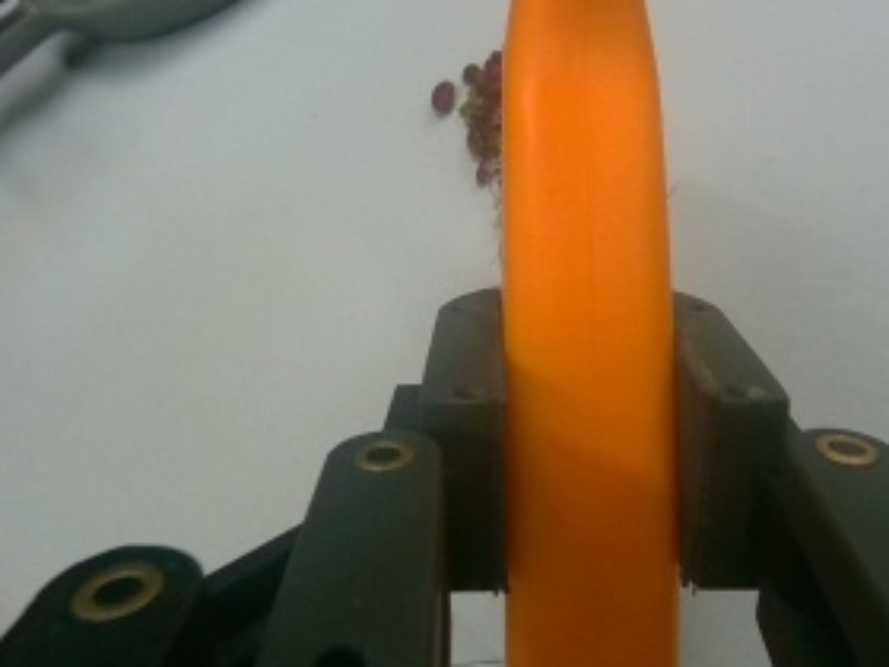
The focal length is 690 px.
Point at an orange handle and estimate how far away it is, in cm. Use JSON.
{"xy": [592, 605], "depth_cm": 8.4}
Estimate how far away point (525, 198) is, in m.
0.077
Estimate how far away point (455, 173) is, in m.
0.256
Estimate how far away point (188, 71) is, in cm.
35.7
